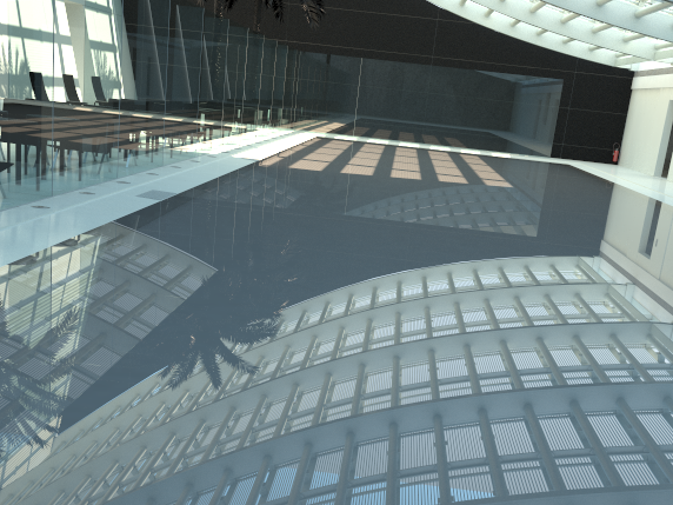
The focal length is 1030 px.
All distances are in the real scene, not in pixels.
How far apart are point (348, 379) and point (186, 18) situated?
14.0 m

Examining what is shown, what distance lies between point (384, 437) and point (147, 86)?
40.6ft

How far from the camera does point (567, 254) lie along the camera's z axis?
40.5 ft

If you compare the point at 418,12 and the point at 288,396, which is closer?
the point at 288,396

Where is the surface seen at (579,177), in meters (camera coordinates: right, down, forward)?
(6.65, -1.97, 29.28)

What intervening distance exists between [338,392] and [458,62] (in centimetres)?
3481

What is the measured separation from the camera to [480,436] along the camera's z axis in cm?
499

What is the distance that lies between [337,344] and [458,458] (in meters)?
2.09

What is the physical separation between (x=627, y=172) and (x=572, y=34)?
4.81 meters

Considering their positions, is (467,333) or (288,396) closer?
(288,396)

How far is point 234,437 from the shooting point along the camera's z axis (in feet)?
15.0

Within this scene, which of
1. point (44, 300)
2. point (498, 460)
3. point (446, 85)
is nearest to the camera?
point (498, 460)

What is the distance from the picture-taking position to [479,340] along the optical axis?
7.17 metres

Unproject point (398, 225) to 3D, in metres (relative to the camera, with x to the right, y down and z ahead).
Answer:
(0.79, -0.32, 13.46)

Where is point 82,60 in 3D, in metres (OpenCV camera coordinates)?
(-3.05, -2.24, 13.02)

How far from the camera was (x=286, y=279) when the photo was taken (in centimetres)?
874

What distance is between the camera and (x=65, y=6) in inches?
482

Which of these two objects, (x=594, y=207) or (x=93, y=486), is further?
(x=594, y=207)

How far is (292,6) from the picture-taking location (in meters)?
39.4

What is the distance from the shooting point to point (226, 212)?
42.2 ft

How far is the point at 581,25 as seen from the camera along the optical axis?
1275 inches

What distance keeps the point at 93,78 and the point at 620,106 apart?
94.9ft

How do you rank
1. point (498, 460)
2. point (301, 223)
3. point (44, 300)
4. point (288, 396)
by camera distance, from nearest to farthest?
point (498, 460)
point (288, 396)
point (44, 300)
point (301, 223)
